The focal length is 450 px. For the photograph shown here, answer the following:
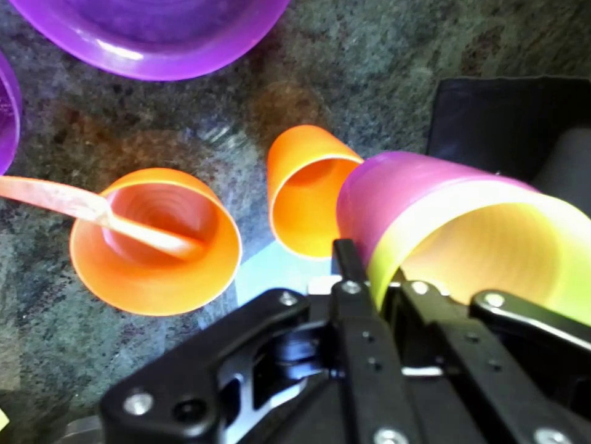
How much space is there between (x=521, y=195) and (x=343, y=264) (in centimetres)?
5.8

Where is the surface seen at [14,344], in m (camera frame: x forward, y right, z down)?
(0.402, -0.257, 0.112)

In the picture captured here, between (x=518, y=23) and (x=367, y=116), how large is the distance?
0.125m

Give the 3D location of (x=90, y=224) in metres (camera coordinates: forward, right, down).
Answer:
(0.323, -0.149, 0.002)

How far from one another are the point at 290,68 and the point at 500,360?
0.890 ft

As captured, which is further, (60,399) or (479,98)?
(60,399)

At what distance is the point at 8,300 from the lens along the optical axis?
1.236ft

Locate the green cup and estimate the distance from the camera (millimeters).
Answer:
(505, 252), 188 millimeters

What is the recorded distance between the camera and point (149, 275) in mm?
375

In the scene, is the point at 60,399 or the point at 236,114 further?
the point at 60,399

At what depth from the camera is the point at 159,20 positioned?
0.941 feet

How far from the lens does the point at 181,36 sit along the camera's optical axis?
11.60 inches

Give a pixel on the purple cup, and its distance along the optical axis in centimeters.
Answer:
(401, 182), 16.6 centimeters

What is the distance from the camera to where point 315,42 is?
0.316 meters

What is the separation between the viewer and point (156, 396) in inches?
3.34

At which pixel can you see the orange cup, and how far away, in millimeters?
[313, 197], 360 millimeters

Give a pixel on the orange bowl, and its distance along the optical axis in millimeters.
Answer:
(162, 287), 371 millimeters

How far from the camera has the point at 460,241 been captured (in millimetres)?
210

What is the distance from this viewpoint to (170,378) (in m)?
0.090

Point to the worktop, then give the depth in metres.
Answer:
(44, 351), 0.413 metres

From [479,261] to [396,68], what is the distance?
19.0cm

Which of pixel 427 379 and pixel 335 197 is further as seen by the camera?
pixel 335 197
